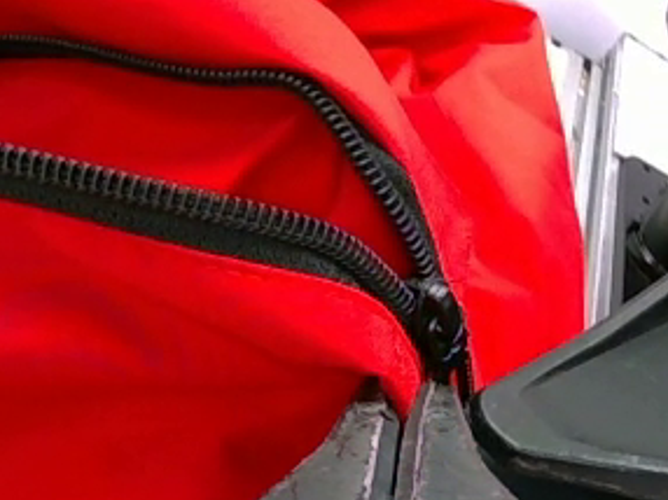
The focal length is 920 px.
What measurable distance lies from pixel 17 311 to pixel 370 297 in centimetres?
6.0

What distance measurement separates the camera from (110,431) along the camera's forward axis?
16.8cm

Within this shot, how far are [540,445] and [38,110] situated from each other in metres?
0.112

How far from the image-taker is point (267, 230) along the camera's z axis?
143 millimetres

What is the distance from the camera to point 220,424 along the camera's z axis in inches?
6.53

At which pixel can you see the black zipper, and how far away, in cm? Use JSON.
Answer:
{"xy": [68, 178], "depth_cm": 14.1}

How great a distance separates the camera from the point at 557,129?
0.437m

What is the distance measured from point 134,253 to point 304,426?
0.041 m

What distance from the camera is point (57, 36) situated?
0.580ft

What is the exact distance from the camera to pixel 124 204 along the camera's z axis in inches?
5.61

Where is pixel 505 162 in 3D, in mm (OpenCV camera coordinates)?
(76, -39, 403)

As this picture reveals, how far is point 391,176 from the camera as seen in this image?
160mm

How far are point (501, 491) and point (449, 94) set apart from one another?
346mm

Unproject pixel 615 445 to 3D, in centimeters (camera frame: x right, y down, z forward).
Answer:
(4.3, 3.0, 13.6)

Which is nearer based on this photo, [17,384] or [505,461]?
[505,461]

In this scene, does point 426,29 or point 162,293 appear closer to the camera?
point 162,293

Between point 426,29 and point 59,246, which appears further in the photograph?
point 426,29

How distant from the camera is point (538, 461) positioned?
133 mm
